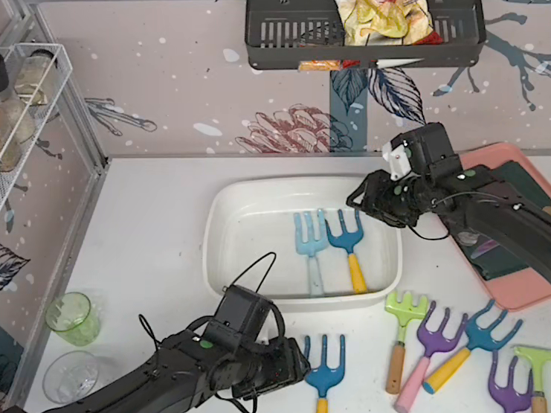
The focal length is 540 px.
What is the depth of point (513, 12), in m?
1.046
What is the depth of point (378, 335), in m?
0.950
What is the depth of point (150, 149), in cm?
126.3
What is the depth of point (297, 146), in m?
1.261
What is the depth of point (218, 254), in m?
1.053
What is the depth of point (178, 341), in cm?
64.2
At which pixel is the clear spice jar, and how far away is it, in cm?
(34, 77), 86.6 cm
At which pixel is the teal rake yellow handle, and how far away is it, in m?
(477, 338), 0.942 m
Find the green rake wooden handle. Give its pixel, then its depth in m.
(404, 310), 0.977 m
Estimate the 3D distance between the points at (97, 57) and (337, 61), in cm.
51.8
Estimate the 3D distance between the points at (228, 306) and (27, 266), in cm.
53.2
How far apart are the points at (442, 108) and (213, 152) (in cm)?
54.0
